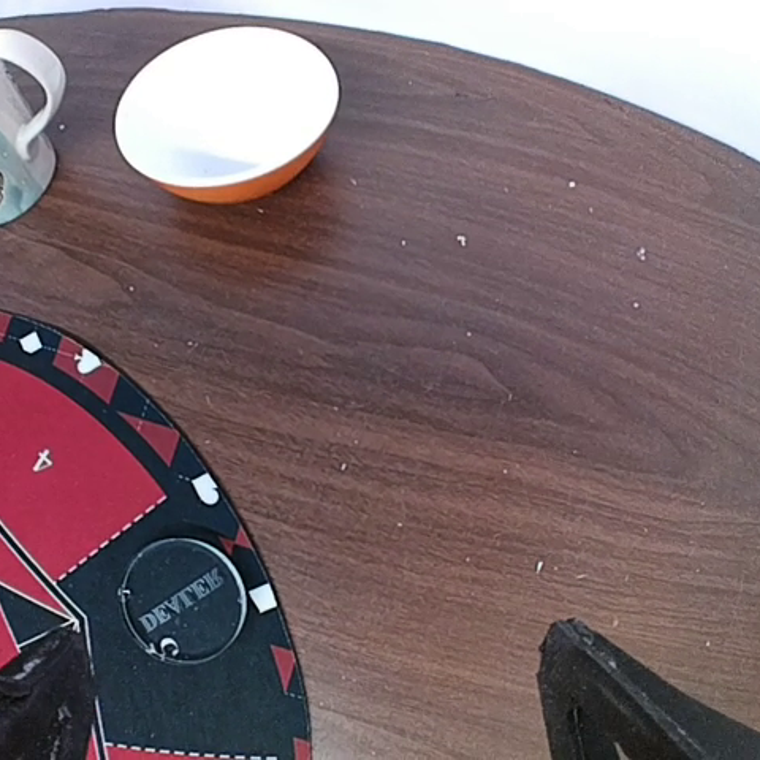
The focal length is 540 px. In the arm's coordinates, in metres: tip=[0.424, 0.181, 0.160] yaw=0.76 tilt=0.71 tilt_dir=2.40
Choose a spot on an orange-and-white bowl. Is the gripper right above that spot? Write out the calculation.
Orange-and-white bowl: pixel (225, 117)
Where the gripper would land: (334, 591)
Offset right in the image: about -0.055 m
Offset up in the image: about 0.255 m
Image right, in the arm's axes = (cos(yaw), sin(yaw)) = (cos(0.76), sin(0.76)) = (0.725, 0.689)
Image up, in the arm's axes = (-sin(yaw), cos(yaw)) = (-0.689, 0.725)
Move = offset right * image right + offset up * image up = -0.055 * (0.725, 0.689) + 0.255 * (-0.689, 0.725) = (-0.216, 0.147) m
Goal = tip + move = (0.424, 0.181) + (-0.216, 0.147) = (0.208, 0.328) m
Distance to move = sqrt((-0.216)^2 + 0.147^2) = 0.261 m
Lined up (within 0.02 m)? 0.261 >= 0.02, so no
